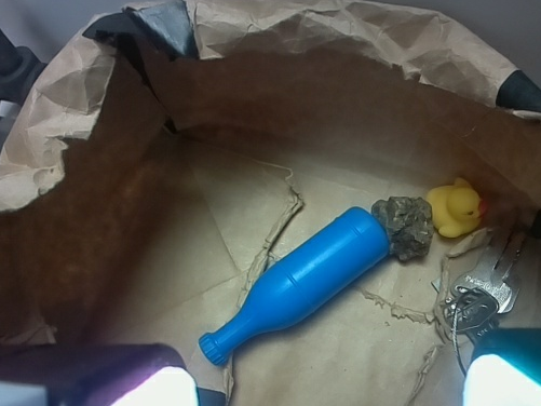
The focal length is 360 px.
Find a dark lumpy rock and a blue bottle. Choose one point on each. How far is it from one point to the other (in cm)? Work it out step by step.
Dark lumpy rock: pixel (404, 216), depth ≈ 19.0 cm
Blue bottle: pixel (305, 279), depth ≈ 17.8 cm
Offset in the image plane ≈ 6.2 cm
Depth offset = 19.0 − 17.8 = 1.2 cm
Straight-line distance = √(offset in the image plane² + depth offset²) = √(6.2² + 1.2²) = 6.3 cm
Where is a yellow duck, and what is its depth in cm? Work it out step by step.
Pixel: (459, 208)
Edge pixels: (433, 218), (480, 198)
Size in the image = √((480 − 433)² + (218 − 198)²) = 51 px
Real size ≈ 2.7 cm
Depth = focal length × real size ÷ size in the image = 360 × 2.7 ÷ 51 = 19.1 cm
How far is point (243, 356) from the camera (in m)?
0.192
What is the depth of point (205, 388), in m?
0.185
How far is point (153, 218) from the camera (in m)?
0.217
